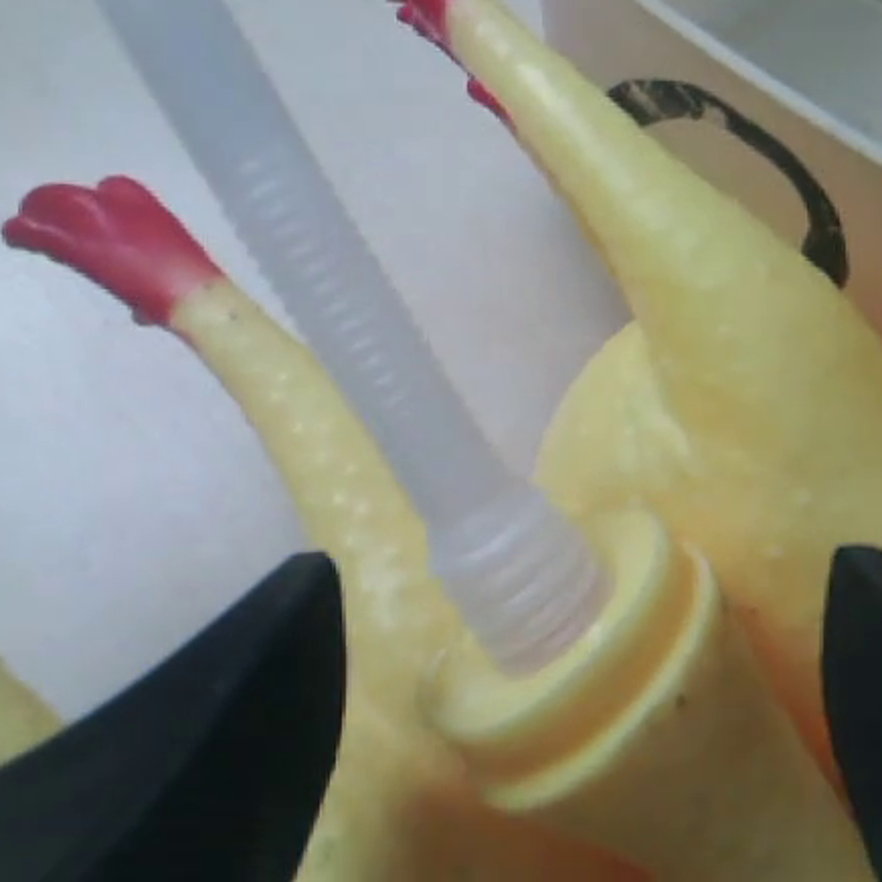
The alignment correction needed for the translucent ribbed tube @ (522, 577) in the gripper's own frame is 0.3 inches to the left and 0.3 inches up.
Looking through the camera, the translucent ribbed tube @ (522, 577) is about 4.6 inches away.
